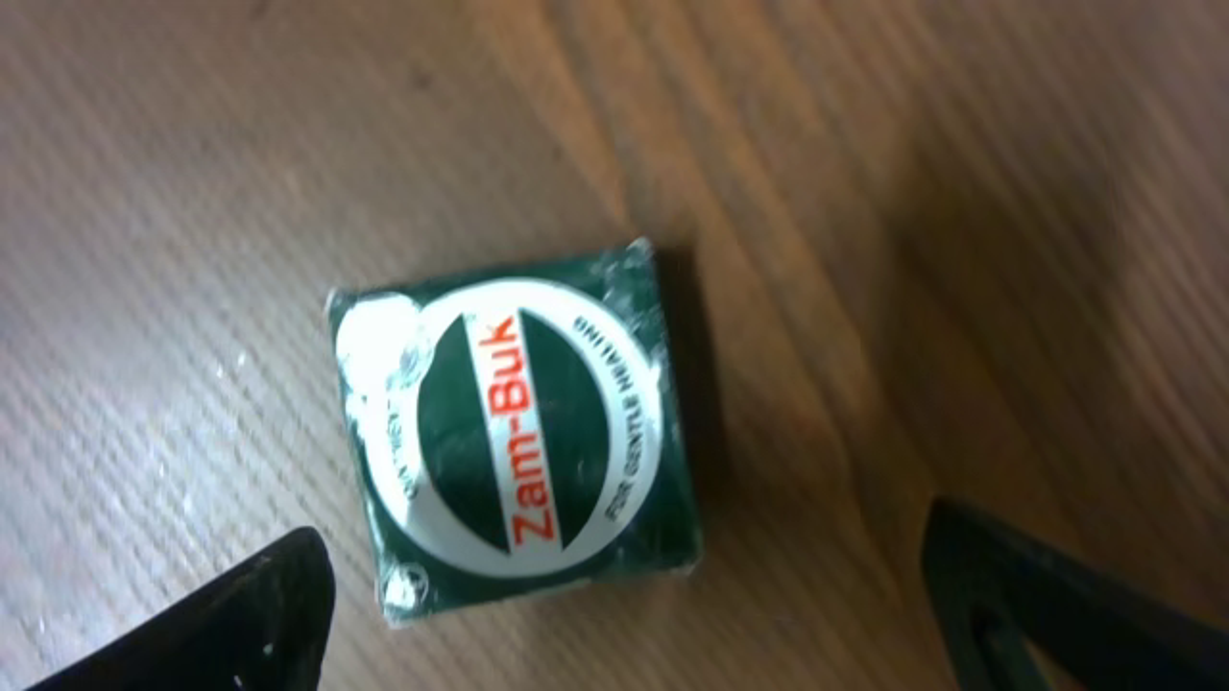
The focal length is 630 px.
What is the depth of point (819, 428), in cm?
14.7
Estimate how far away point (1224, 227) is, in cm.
15.4
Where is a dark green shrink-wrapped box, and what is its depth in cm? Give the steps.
Location: (506, 361)
Endpoints: (357, 460), (675, 405)
Span in pixels = sqrt((675 - 357)**2 + (460 - 405)**2) = 323 px
Physical span ~ 6.0 cm
Depth = focal length * physical span / span in pixels = 630 * 6.0 / 323 = 11.7 cm
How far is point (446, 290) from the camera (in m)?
0.12
